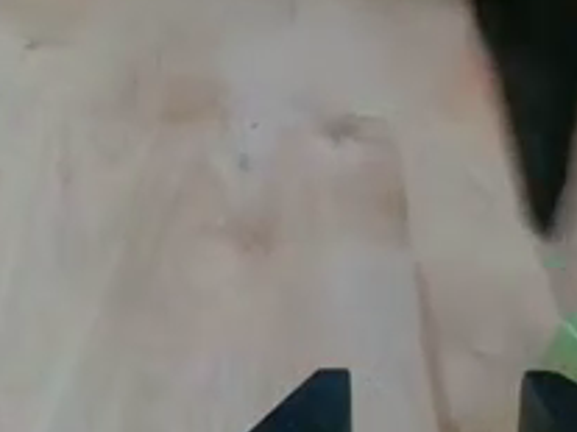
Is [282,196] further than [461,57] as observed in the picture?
No

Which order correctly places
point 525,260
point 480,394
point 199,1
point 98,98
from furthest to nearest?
point 199,1, point 98,98, point 525,260, point 480,394

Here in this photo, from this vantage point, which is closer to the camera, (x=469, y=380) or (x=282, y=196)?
(x=469, y=380)

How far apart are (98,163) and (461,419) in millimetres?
150

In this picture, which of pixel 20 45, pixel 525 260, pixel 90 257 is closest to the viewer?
pixel 90 257

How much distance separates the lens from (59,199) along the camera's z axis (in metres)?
0.291

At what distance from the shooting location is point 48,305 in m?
0.251

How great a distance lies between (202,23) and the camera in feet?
1.372

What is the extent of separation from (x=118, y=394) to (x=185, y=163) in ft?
0.368

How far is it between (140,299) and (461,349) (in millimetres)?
94

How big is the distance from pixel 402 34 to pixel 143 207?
0.680 ft

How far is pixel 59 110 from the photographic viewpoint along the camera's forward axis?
336 mm

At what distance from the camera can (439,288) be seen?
28.6 cm

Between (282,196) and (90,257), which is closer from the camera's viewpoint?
(90,257)

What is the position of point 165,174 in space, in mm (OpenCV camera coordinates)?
(-41, -14, 313)

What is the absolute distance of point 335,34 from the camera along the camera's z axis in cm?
43.6

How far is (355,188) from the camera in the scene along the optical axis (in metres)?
0.327

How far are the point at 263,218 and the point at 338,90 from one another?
0.354 feet

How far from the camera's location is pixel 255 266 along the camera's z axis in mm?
280

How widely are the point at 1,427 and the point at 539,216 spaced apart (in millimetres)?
138

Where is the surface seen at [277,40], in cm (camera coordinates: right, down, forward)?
(-0.4, -8.0, 41.8)

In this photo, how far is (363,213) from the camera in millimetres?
314

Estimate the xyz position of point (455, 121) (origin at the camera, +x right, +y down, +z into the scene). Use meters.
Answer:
(0.072, -0.040, 0.384)
